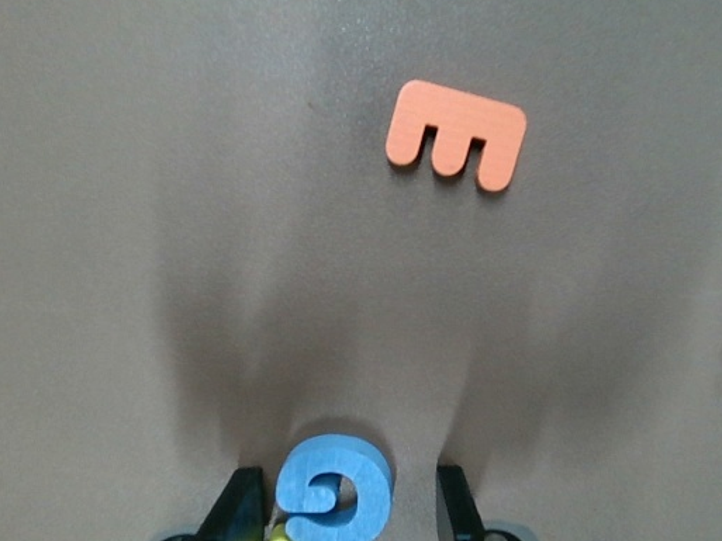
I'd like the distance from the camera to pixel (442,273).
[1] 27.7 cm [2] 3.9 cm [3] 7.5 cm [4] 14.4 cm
4
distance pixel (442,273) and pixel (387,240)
1.7 cm
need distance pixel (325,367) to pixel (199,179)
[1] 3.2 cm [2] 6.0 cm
2
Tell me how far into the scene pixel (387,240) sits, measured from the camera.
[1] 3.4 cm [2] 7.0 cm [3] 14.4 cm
3
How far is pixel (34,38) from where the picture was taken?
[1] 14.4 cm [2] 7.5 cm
1
